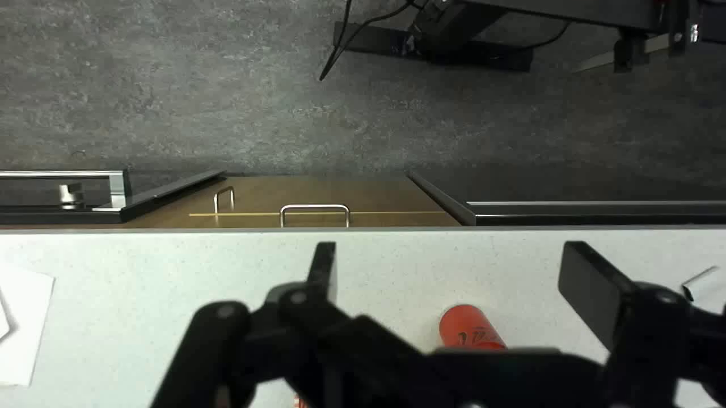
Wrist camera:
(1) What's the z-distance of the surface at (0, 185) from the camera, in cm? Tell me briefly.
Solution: Seen from the camera, the surface at (0, 185) lies at a depth of 77.5 cm.
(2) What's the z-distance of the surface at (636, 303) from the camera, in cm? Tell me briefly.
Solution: Seen from the camera, the surface at (636, 303) lies at a depth of 11.2 cm.
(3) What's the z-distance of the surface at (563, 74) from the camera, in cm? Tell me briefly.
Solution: Seen from the camera, the surface at (563, 74) lies at a depth of 131.0 cm.
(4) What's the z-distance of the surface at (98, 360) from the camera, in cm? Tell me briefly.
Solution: Seen from the camera, the surface at (98, 360) lies at a depth of 56.0 cm.
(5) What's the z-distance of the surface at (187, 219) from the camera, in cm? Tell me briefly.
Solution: Seen from the camera, the surface at (187, 219) lies at a depth of 67.5 cm.
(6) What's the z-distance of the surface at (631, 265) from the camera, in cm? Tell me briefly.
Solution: Seen from the camera, the surface at (631, 265) lies at a depth of 54.5 cm.
